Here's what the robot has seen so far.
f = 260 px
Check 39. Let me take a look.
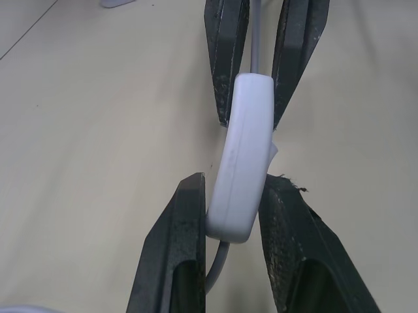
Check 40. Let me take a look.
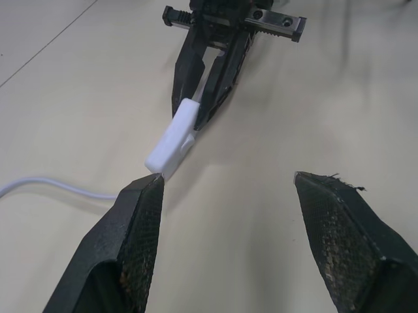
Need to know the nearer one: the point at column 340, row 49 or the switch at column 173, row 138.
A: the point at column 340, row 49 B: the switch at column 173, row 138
B
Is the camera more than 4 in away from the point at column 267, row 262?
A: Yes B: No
A
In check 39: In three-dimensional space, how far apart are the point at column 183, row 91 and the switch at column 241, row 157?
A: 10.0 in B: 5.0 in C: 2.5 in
B
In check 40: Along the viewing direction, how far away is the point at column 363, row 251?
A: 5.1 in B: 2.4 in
B
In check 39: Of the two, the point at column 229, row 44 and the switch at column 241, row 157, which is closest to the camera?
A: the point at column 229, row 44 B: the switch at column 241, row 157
B
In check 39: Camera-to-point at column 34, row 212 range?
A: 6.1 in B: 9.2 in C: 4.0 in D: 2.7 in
A
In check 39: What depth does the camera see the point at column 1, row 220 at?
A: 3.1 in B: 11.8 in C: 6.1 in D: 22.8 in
C
